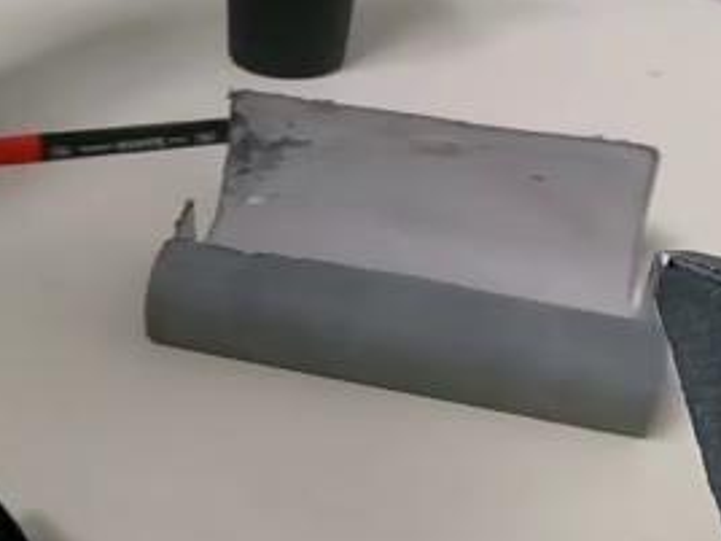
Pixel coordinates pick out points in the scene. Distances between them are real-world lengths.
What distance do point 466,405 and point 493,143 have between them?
97 mm

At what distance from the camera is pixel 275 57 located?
0.53m

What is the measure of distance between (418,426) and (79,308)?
4.73 inches

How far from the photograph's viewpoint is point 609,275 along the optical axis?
38.5 cm

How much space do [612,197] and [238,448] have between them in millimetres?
158

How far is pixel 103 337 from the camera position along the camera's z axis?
33.9 cm

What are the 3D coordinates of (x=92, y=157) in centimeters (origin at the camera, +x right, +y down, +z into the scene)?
(-11.4, -4.8, 44.2)

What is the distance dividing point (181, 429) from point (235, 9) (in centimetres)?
27.9

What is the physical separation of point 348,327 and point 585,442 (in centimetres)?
7.5

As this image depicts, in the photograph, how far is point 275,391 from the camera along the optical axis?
0.33 metres

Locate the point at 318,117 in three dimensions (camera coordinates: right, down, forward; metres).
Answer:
(-0.016, -0.055, 0.381)

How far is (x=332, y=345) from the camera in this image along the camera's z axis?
0.32 metres

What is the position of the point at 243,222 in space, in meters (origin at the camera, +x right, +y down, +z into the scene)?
(-0.044, -0.018, 0.388)

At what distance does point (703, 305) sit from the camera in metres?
0.10

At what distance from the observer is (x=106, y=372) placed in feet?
1.06

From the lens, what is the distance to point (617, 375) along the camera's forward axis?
0.32 metres

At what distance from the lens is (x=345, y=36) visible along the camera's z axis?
0.55 meters
